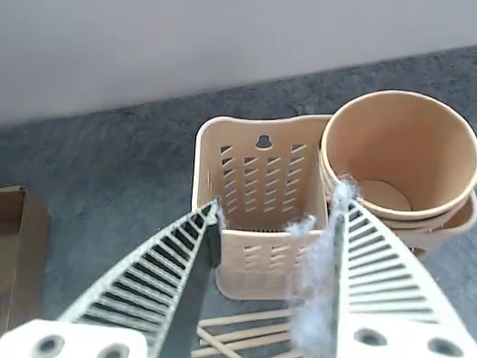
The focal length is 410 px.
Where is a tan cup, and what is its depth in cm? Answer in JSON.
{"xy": [411, 152], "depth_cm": 25.5}
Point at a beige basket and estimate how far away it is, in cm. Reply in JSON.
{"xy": [260, 165], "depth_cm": 28.7}
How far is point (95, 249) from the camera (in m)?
0.37
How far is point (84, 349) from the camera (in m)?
0.07
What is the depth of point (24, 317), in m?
0.31
